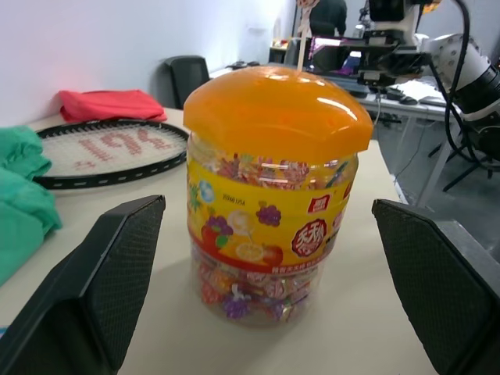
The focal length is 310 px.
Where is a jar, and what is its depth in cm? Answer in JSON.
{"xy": [274, 202], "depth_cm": 18.4}
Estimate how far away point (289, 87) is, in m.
0.183
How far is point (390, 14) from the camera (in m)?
0.346
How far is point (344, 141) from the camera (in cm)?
17.8
